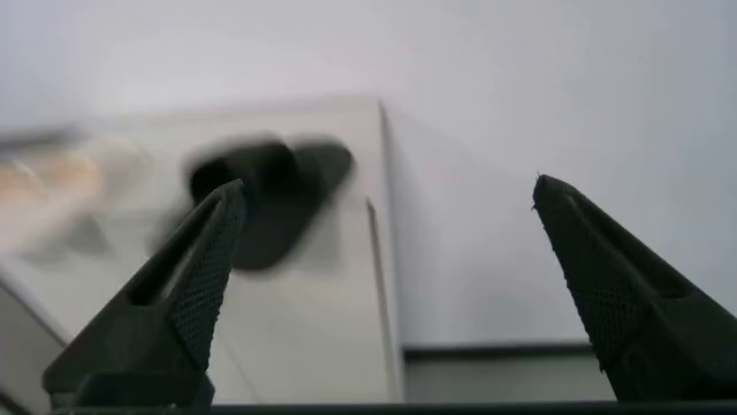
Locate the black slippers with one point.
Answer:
(271,189)

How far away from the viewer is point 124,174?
0.550m

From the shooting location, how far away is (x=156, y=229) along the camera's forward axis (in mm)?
529

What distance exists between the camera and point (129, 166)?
559 millimetres

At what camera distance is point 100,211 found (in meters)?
0.522
